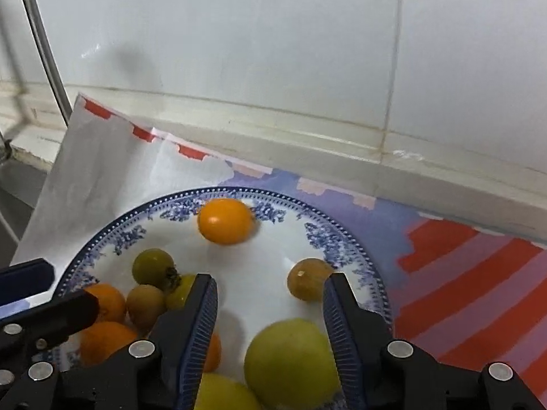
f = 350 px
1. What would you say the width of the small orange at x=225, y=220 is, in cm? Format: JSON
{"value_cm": 4.2}
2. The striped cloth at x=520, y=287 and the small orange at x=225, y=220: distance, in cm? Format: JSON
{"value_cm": 21.9}
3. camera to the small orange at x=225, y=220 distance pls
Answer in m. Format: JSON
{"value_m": 0.233}
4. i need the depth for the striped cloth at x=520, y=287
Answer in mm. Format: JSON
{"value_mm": 197}
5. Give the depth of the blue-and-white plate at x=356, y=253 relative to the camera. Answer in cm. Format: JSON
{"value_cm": 22.2}
